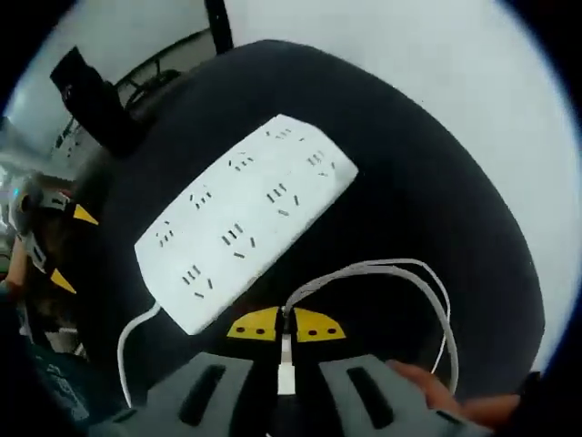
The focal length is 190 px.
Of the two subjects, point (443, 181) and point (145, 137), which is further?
point (145, 137)

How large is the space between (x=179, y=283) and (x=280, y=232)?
8.7cm

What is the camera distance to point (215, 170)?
0.157 m

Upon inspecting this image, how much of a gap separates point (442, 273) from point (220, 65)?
1.639 ft

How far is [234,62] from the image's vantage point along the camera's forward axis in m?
0.284

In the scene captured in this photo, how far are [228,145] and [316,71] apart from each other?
0.686ft

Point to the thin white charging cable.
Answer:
(400, 270)

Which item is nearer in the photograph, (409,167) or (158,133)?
(409,167)

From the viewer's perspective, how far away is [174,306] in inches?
4.59

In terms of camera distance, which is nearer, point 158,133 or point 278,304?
point 278,304

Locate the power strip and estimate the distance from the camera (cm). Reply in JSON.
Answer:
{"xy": [245, 218], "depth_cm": 13.8}

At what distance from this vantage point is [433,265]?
0.148 meters

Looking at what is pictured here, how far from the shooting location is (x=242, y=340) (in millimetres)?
72

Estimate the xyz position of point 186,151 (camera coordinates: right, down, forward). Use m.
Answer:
(-0.128, -0.082, 0.203)

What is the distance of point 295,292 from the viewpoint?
0.146m

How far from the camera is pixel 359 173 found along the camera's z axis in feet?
0.602

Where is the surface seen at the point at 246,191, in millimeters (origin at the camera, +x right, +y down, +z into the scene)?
(-33, -20, 144)

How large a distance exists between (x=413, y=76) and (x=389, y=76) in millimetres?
48

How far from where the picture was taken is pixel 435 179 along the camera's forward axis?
181 millimetres

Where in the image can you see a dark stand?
[91,100]
